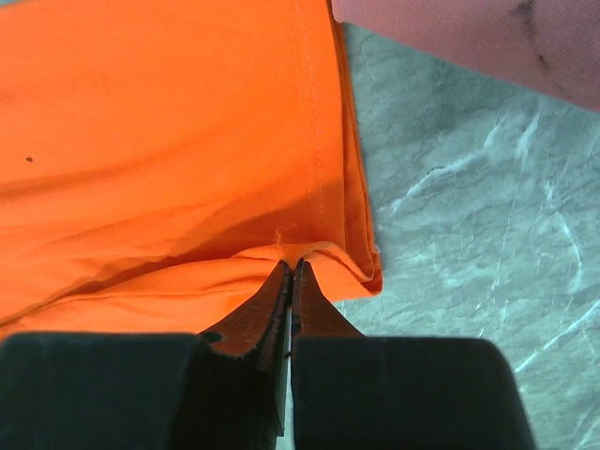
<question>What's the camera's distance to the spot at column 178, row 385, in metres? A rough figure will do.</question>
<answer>Roughly 0.03 meters from the viewpoint.</answer>
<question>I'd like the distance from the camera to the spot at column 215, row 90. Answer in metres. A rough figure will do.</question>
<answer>0.16 meters or so.</answer>
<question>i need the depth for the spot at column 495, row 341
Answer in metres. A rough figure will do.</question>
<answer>Approximately 0.25 meters.</answer>
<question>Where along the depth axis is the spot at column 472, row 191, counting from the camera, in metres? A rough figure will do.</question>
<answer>Looks like 0.19 meters.</answer>
